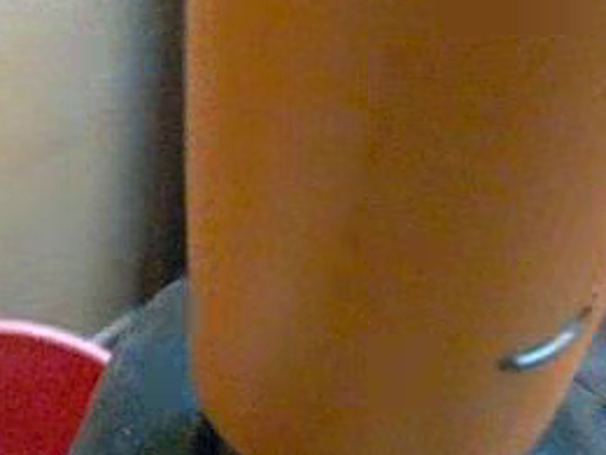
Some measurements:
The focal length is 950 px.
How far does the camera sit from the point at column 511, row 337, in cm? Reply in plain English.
Looks like 6.2 cm.

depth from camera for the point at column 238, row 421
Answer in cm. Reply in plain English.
About 6.1 cm from the camera.

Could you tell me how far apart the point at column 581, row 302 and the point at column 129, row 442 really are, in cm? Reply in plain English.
approx 3.2 cm

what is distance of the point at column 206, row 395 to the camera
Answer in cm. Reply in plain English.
The point at column 206, row 395 sits about 6.3 cm away.

